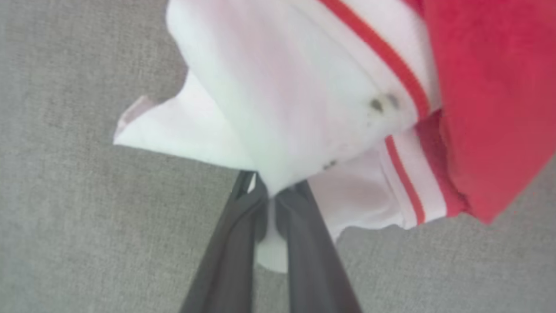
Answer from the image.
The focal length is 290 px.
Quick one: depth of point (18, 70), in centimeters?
That's 15.3 centimeters.
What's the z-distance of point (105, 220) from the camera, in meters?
Looks like 0.160 meters.
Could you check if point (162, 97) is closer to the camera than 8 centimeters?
no
